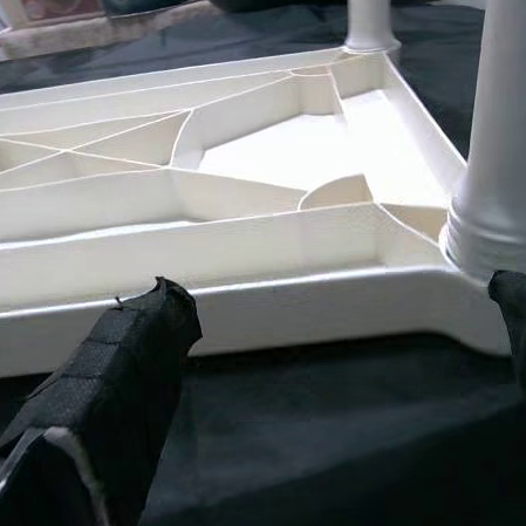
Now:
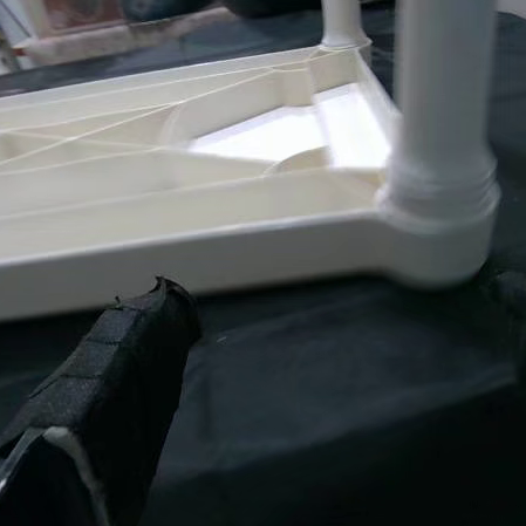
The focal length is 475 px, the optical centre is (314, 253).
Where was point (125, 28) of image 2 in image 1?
[105, 20]
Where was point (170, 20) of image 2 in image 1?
[151, 13]
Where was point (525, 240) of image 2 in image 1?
out of view
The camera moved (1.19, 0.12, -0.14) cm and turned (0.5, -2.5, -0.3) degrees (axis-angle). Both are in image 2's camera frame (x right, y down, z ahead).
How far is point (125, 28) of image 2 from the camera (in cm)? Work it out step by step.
Same point in image 1: (105, 20)
Lens distortion: small
Without the rotation = (105, 20) rotated by (-0.5, 2.5, 0.3) degrees = (131, 28)
Shift in x = 131 - 125 = 6 px, too small to triangulate
Depth: about 101.1 cm
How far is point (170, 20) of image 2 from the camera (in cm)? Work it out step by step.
Same point in image 1: (151, 13)
Lens distortion: small
Without the rotation = (151, 13) rotated by (-0.5, 2.5, 0.3) degrees = (176, 21)
Shift in x = 176 - 170 = 6 px, too small to triangulate
Depth: about 101.4 cm
